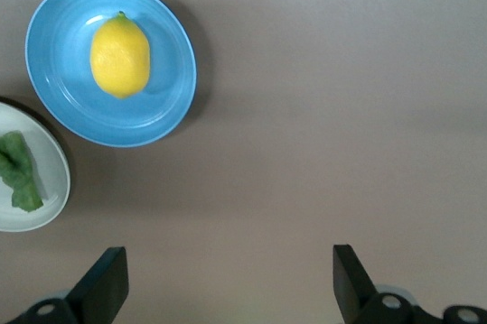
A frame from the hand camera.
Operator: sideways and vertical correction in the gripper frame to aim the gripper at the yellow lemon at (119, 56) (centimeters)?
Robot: 12.4 left; 10.5 up
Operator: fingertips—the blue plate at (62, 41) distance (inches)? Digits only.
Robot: 14.0
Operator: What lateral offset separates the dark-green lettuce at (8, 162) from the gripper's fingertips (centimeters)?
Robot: 30.4 left
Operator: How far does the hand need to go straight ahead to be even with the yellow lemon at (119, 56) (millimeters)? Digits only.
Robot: 206
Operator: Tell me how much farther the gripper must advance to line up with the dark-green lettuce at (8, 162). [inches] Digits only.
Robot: 11.3
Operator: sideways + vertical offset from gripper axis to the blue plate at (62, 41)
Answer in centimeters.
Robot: 20.9 left; 12.6 up
